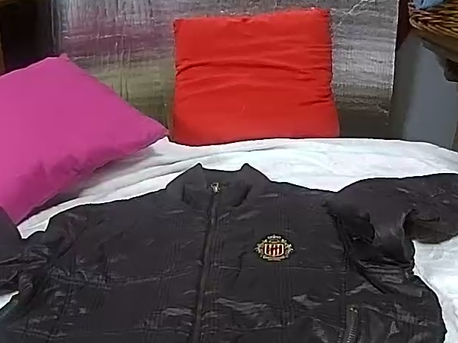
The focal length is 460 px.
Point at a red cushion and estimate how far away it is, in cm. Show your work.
Pixel: (253, 76)
Endpoints: (174, 81), (332, 72)
Size in pixels = √((332 − 174)² + (81 − 72)²) = 158 px
Actual size ≈ 39.5 cm
Depth = focal length × actual size ÷ size in pixels = 460 × 39.5 ÷ 158 = 115.0 cm
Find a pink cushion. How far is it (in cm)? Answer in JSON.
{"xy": [31, 140], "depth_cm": 69.8}
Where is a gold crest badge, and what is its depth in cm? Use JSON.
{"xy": [274, 249], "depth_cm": 60.3}
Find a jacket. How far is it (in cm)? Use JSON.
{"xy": [212, 339], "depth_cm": 45.3}
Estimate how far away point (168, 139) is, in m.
1.042
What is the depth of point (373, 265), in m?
0.540
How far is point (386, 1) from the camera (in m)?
1.108
